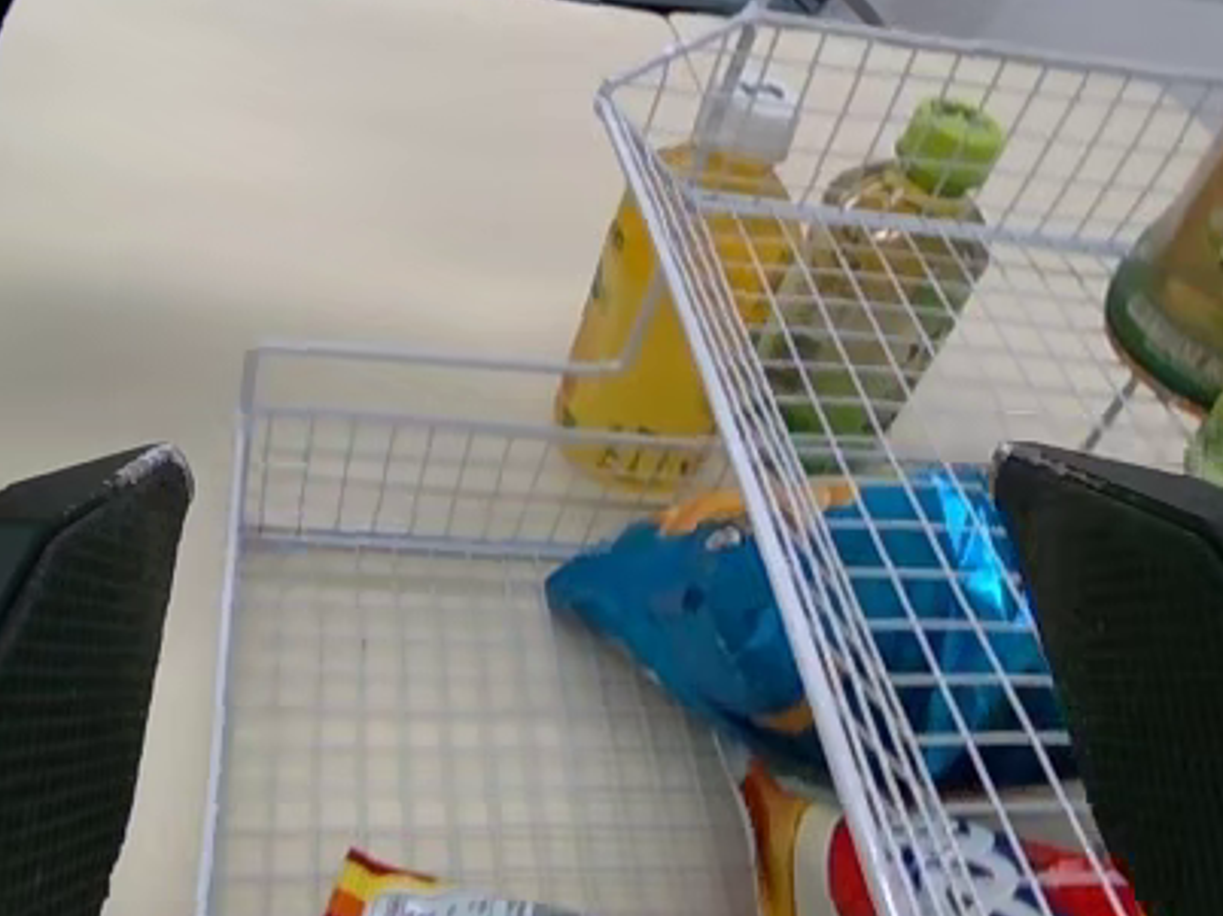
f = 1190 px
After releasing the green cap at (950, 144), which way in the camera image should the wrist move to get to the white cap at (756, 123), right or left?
left

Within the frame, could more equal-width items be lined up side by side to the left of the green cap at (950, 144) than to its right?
yes

